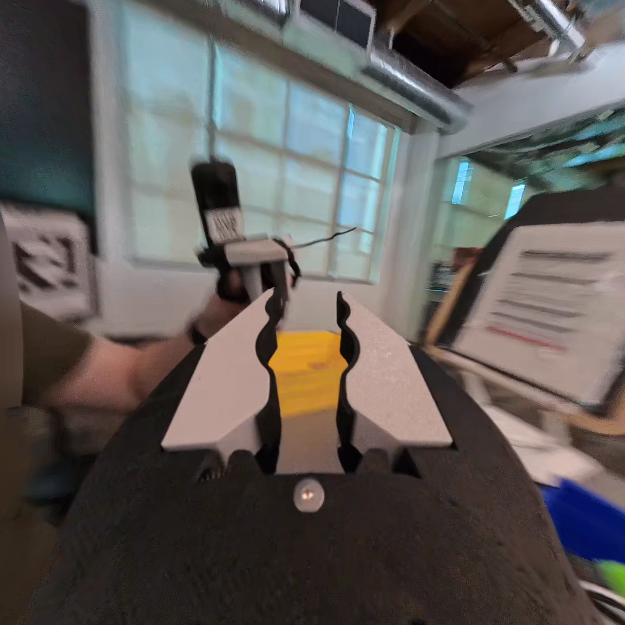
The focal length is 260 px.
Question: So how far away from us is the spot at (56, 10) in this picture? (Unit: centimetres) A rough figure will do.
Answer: About 97 centimetres from the camera.

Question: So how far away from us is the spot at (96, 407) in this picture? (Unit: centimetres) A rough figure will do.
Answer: About 39 centimetres from the camera.

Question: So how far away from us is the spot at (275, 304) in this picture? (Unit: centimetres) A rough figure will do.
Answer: About 12 centimetres from the camera.

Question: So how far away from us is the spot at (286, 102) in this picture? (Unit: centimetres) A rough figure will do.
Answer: About 282 centimetres from the camera.

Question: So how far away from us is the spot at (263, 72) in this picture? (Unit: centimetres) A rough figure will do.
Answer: About 265 centimetres from the camera.

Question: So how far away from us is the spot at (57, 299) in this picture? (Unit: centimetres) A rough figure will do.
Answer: About 71 centimetres from the camera.

